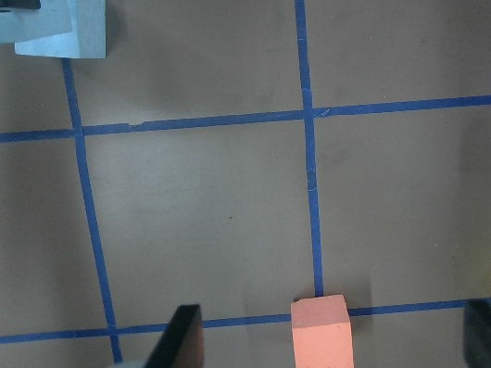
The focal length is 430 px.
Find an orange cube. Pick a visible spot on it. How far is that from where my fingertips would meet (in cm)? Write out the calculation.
Where the fingertips would meet: at (330, 311), depth ≈ 16.0 cm
Orange cube: at (321, 330), depth ≈ 44.3 cm
Ahead = object depth - fingertip depth = 44.3 - 16.0 = 28.3 cm
Right of the fingertips ≈ 1.2 cm
Down from the fingertips ≈ 12.1 cm
Distance = √(ahead² + right² + down²) = √(28.3² + 1.2² + 12.1²) = 30.8 cm
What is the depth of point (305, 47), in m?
0.442
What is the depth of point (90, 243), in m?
0.480
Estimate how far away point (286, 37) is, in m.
0.439
